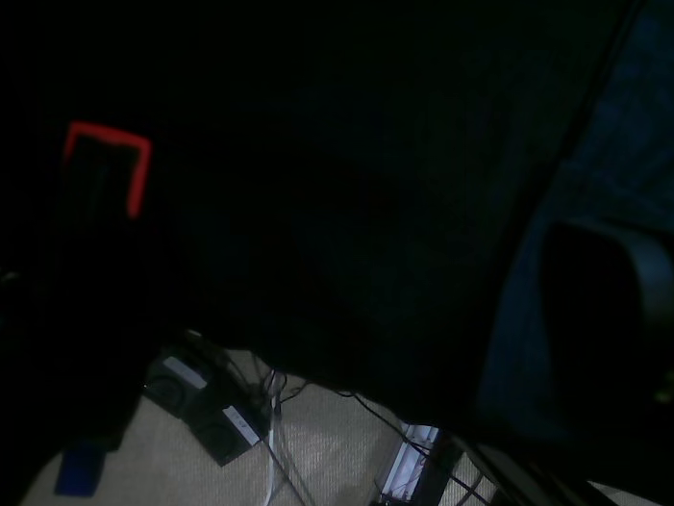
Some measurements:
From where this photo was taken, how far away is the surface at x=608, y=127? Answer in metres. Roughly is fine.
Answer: 0.23 metres
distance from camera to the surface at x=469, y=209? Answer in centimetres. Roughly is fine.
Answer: 22 centimetres
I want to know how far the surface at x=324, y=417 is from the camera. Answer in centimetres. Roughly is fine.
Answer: 98 centimetres
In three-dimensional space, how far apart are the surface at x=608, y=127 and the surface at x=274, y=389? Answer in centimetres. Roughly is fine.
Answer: 82 centimetres
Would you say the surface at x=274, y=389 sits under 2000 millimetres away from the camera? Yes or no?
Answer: yes
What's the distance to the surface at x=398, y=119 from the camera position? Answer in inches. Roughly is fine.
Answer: 9 inches
